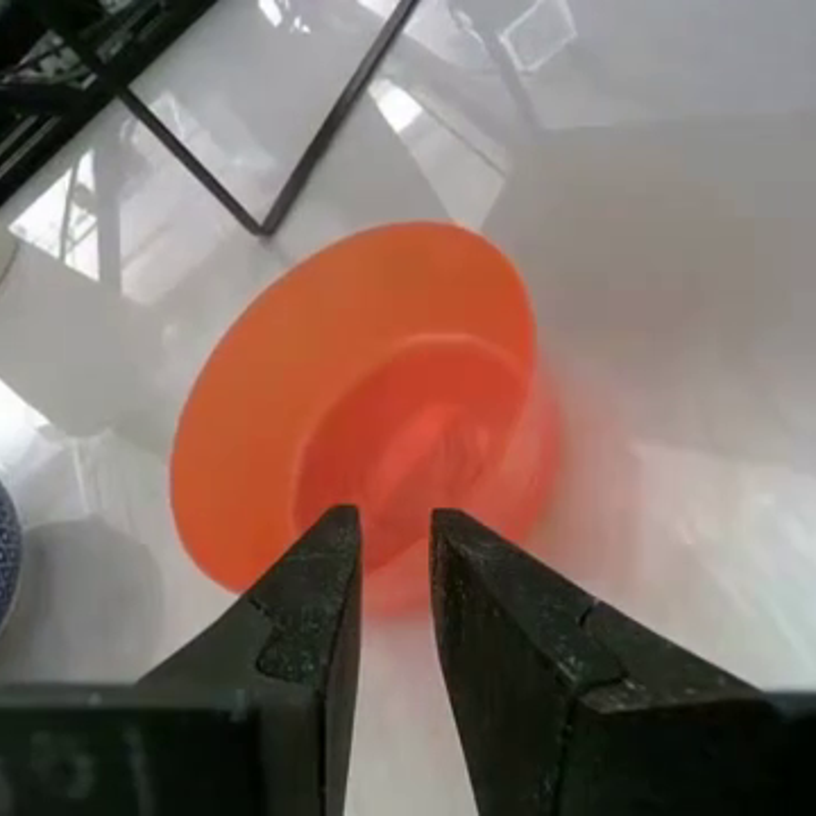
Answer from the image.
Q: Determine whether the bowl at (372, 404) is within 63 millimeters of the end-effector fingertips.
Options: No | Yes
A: No
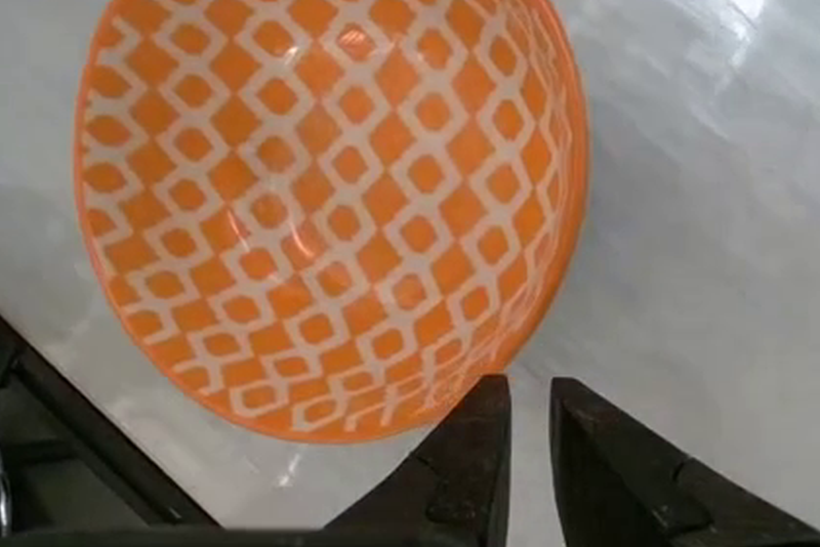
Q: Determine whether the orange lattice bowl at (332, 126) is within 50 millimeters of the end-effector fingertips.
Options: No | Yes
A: No
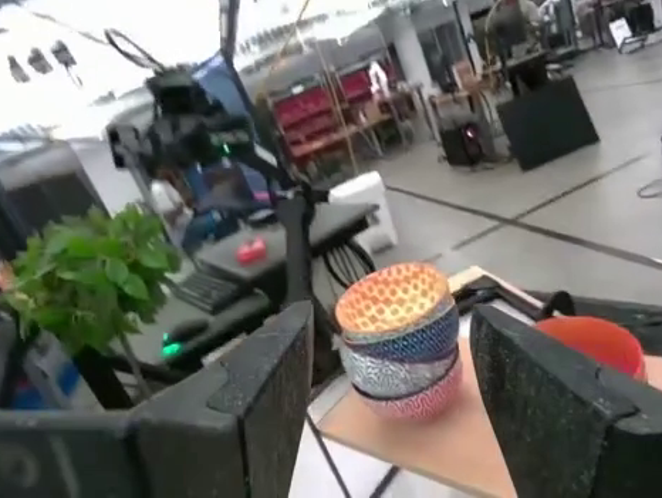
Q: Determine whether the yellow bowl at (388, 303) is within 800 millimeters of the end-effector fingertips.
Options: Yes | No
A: Yes
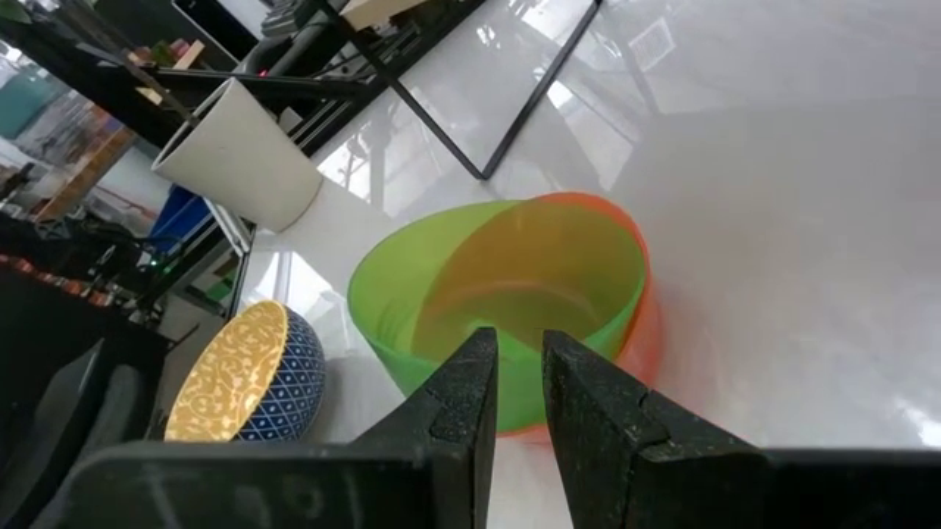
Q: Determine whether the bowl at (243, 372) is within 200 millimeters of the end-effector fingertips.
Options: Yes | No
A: No
